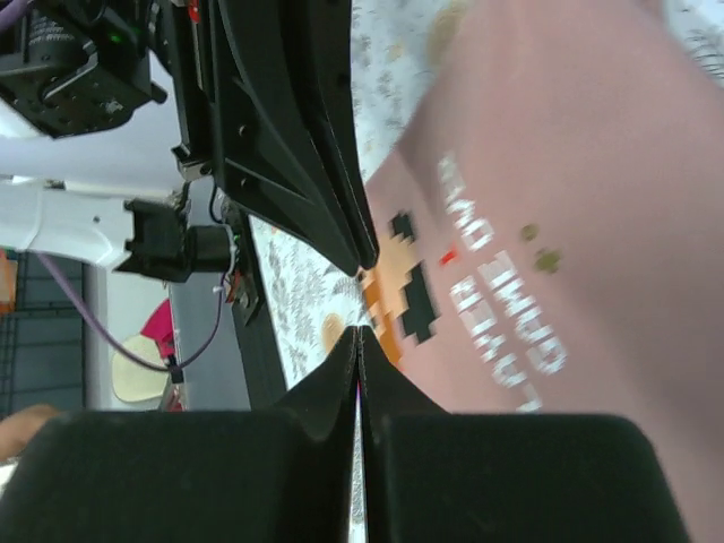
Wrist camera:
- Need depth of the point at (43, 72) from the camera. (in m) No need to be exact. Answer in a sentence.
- From the viewpoint of this photo, the point at (43, 72) is 0.23 m away.
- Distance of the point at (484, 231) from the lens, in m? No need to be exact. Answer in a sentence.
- Judging by eye, the point at (484, 231) is 0.21 m from the camera.
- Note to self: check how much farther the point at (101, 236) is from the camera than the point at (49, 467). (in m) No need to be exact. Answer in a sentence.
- The depth gap between the point at (49, 467) and the farther point at (101, 236) is 0.43 m.
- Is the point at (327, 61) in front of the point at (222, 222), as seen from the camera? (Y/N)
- Y
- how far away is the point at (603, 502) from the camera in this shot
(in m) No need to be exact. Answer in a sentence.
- In this image, the depth of the point at (603, 502) is roughly 0.03 m.
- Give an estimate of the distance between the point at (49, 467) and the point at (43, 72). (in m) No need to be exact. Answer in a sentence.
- A straight line from the point at (49, 467) to the point at (43, 72) would be 0.28 m long.
